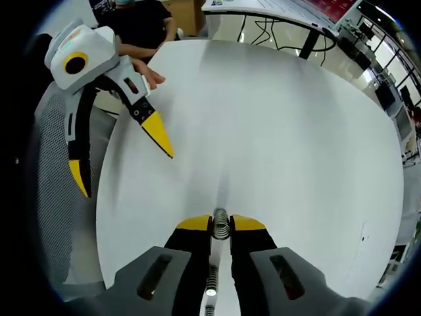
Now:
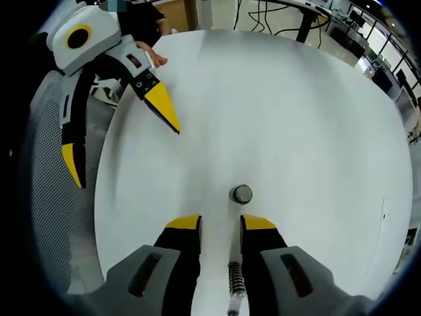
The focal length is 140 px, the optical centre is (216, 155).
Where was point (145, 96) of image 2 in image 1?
[142, 124]
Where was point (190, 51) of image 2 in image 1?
[191, 64]
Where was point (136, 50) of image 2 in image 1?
[133, 74]
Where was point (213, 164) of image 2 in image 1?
[203, 184]
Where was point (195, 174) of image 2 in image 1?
[186, 192]
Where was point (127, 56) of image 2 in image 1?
[124, 80]
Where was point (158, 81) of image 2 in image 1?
[154, 110]
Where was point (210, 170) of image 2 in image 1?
[200, 190]
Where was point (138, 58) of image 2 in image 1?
[135, 83]
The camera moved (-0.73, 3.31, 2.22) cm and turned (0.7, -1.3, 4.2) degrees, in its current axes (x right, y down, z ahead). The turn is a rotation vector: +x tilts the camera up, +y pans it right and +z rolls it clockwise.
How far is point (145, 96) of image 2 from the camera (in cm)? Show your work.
In image 1: (142, 124)
Lens distortion: too large to triangulate
Depth by eye ≈ 11.4 cm
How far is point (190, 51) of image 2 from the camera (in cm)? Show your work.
In image 1: (191, 64)
Lens distortion: too large to triangulate
Depth by eye ≈ 23.8 cm
